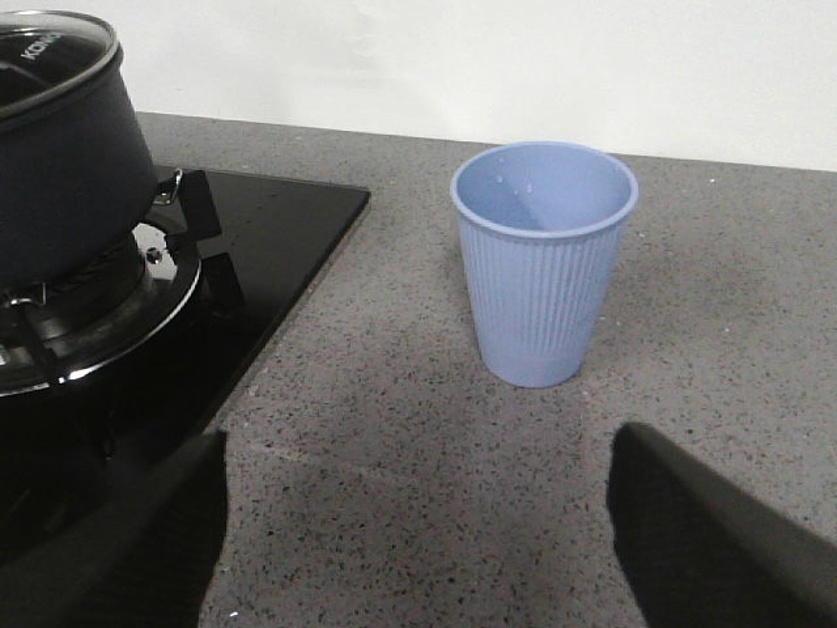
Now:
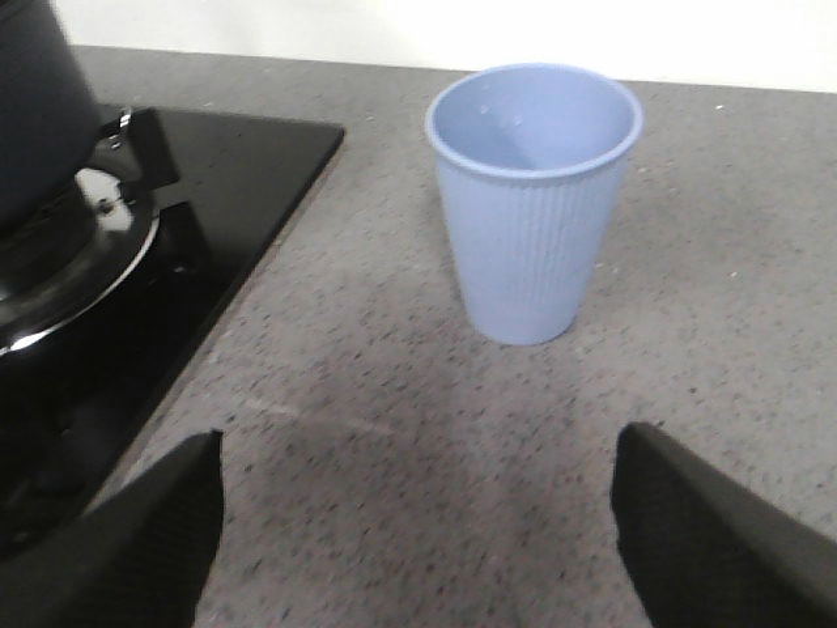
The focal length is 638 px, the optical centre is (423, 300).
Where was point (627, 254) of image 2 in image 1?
[628, 309]
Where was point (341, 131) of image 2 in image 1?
[367, 194]
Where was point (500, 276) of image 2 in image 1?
[515, 322]
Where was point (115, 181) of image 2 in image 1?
[163, 233]
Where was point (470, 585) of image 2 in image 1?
[487, 600]
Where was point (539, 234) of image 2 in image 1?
[551, 284]
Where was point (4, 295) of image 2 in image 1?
[62, 331]
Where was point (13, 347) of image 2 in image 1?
[69, 377]
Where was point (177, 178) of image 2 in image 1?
[218, 232]
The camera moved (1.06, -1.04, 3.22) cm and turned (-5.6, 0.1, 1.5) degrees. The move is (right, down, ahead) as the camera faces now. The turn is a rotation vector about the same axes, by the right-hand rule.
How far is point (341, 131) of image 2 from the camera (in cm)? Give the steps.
In image 1: (367, 194)
Lens distortion: small
With the camera's turn undone = (367, 194) rotated by (5.6, -0.1, -1.5) degrees = (361, 130)
Parallax in x = 361 − 341 = 20 px
Pixels from centre = 361 − 423 = -62 px
Depth = (focal length × move right − pixels from centre × move ahead) / parallax = (638 × 1.06 − (-62) × 3.22) / 20 = (676.28 − (-199.64)) / 20 = 875.92 / 20 = 43.8 cm
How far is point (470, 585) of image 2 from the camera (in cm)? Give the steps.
In image 1: (487, 600)
Lens distortion: small
With the camera's turn undone = (487, 600) rotated by (5.6, -0.1, -1.5) degrees = (490, 525)
Parallax in y = 525 − 585 = -60 px
Pixels from centre = 525 − 300 = 225 px
Depth = (focal length × move down − pixels from centre × move ahead) / parallax = (638 × (-1.04) − 225 × 3.22) / (-60) = (-663.52 − 724.5) / (-60) = -1388.02 / (-60) = 23.1 cm
